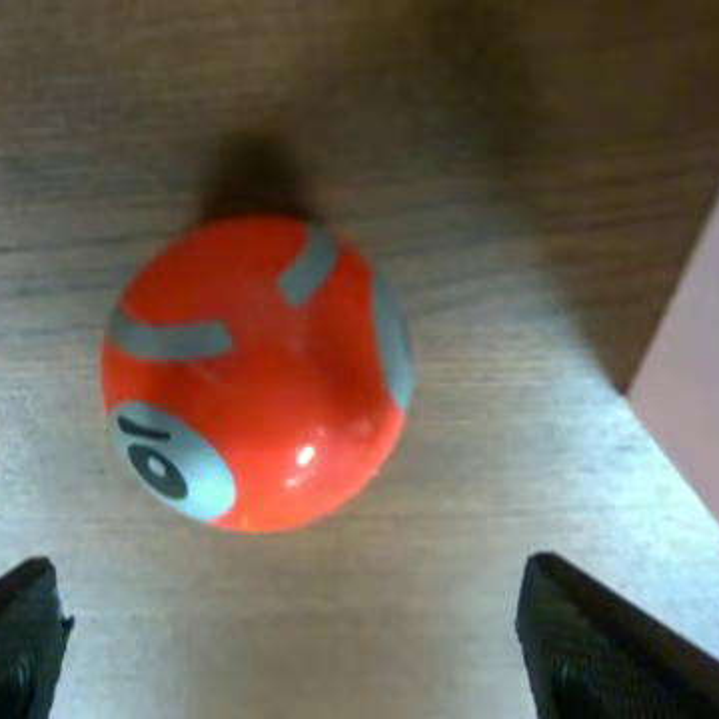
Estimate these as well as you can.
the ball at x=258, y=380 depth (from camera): 10 centimetres
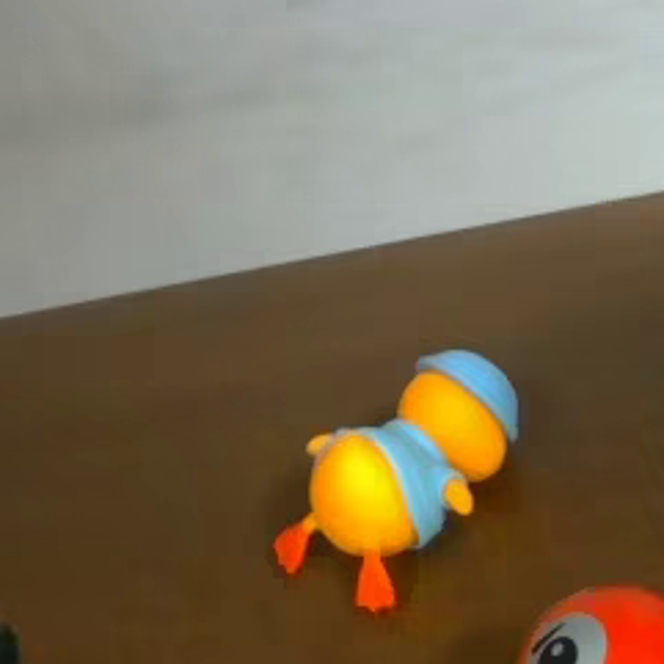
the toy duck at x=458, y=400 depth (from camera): 37 centimetres
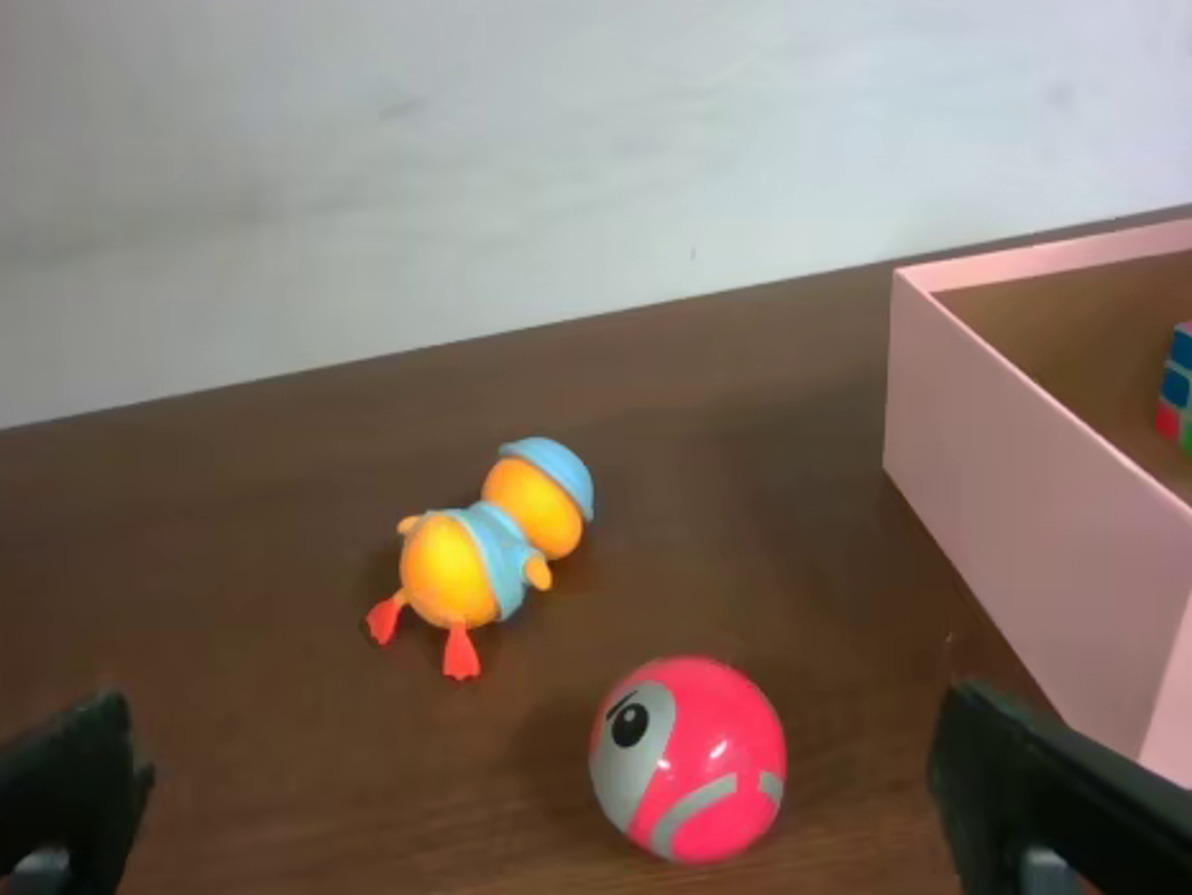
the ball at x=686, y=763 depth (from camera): 22 centimetres
